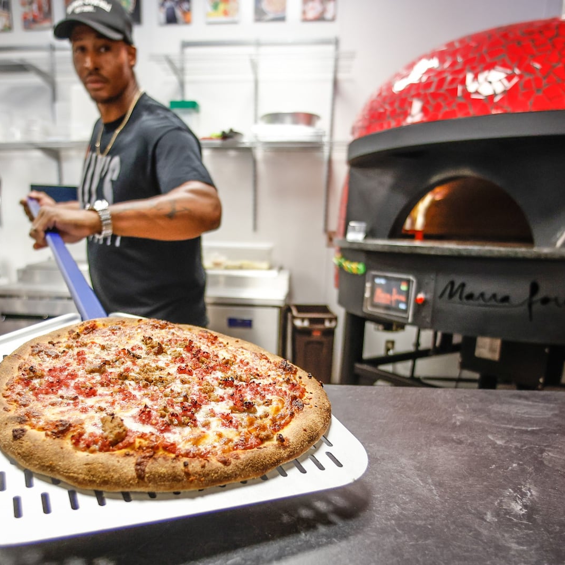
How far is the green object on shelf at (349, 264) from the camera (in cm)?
173.2
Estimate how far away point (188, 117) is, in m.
2.79
